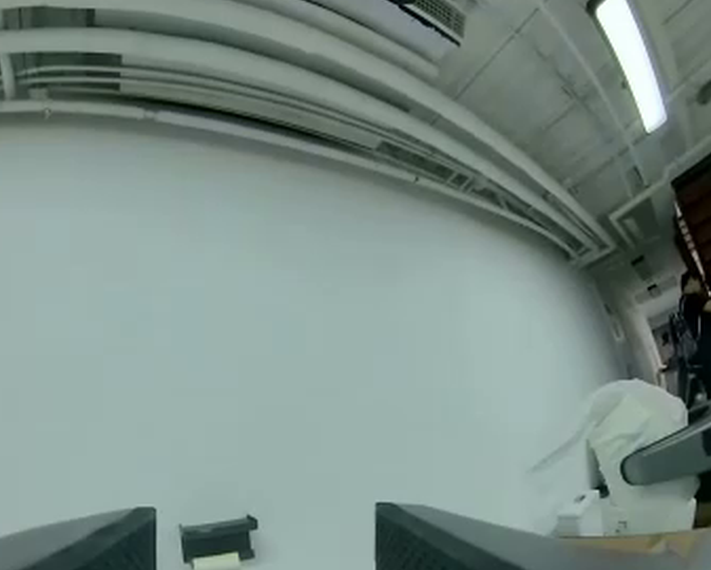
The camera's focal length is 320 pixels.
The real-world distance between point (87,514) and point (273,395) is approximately 57.3 cm.
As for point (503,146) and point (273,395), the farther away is point (503,146).
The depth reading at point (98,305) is 67.2 cm.
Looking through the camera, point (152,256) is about 83.8 cm away.
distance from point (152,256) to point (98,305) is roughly 22.8 cm
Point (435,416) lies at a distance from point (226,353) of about 81.4 cm.
